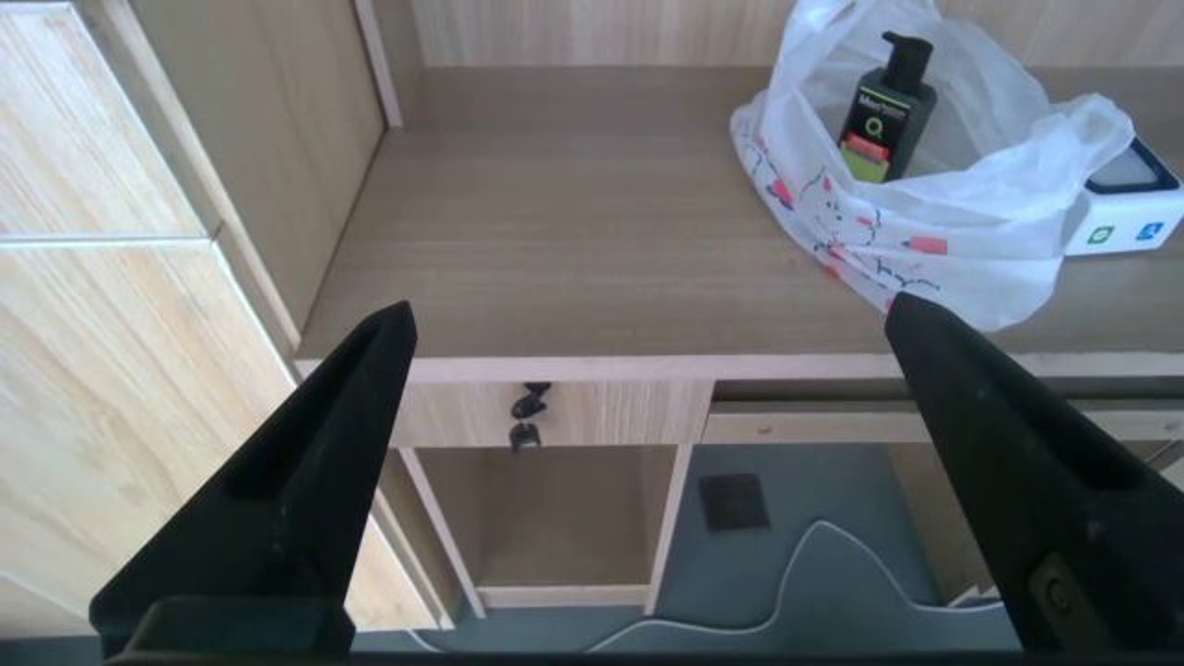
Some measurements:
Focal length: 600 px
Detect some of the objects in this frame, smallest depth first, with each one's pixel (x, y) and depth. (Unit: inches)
white plastic bag: [972, 228], 15.8 in
white box: [1133, 204], 19.5 in
black pump bottle: [892, 106], 20.5 in

